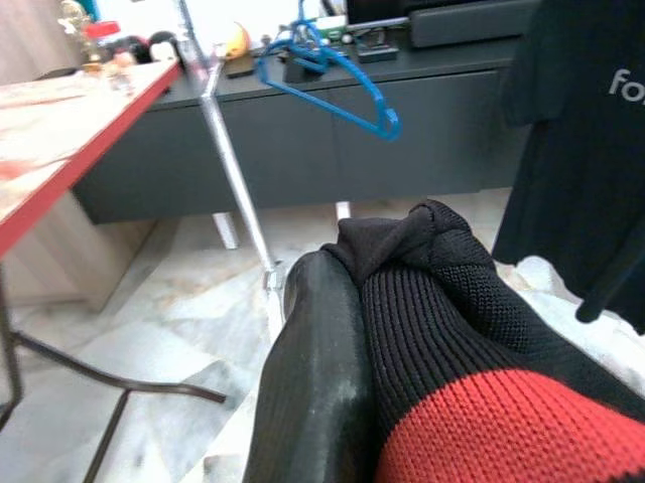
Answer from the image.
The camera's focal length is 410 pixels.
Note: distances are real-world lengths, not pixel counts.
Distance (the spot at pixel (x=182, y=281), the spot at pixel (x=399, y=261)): 131.5 cm
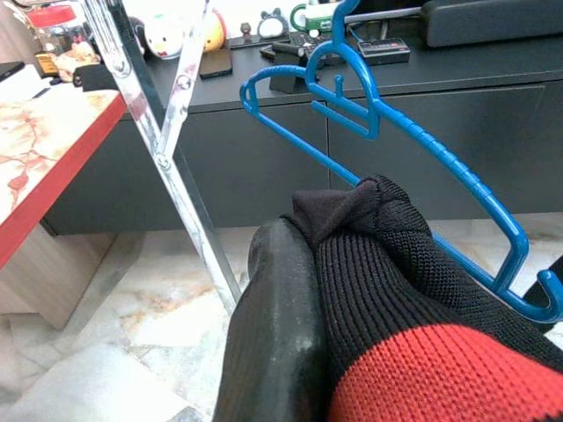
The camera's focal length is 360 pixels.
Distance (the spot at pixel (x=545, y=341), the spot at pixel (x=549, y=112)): 71.8 cm
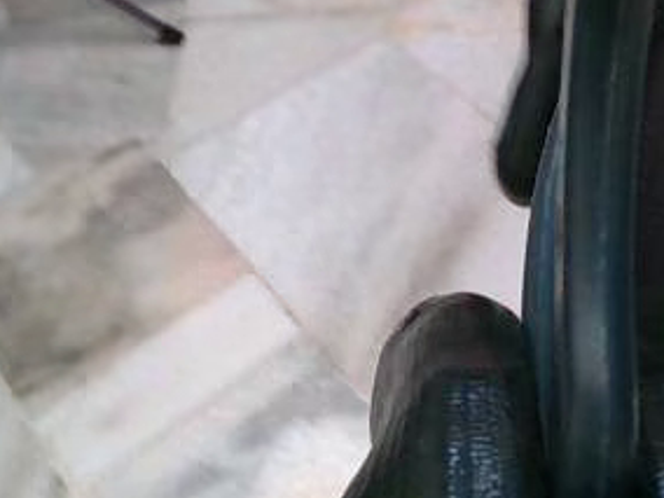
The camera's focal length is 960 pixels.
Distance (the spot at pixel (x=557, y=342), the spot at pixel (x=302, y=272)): 99.8 cm
